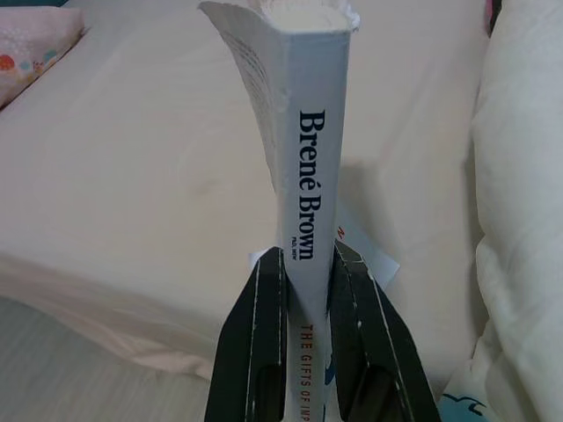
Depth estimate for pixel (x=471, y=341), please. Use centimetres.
Approximately 24.5 centimetres.
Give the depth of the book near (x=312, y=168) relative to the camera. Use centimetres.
About 7.2 centimetres.
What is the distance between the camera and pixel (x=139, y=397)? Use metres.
Around 0.846 metres.
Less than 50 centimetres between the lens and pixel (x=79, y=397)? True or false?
false
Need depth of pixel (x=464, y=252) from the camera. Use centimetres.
27.5 centimetres or so.
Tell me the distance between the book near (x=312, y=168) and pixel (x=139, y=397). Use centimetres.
Estimated: 95.6 centimetres.
